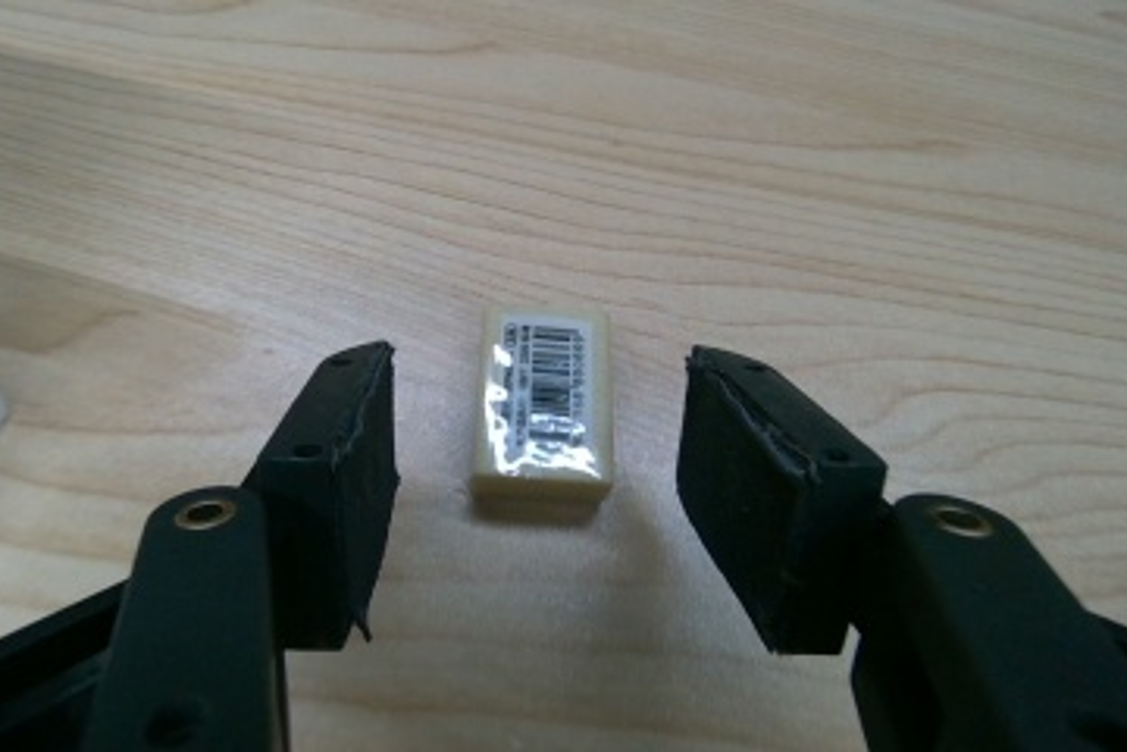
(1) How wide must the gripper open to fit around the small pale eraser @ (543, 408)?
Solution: I'd put it at 2.1 centimeters.
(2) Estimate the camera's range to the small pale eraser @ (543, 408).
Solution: That's 11.1 centimeters.
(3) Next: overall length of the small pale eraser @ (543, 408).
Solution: Estimated 3.3 centimeters.
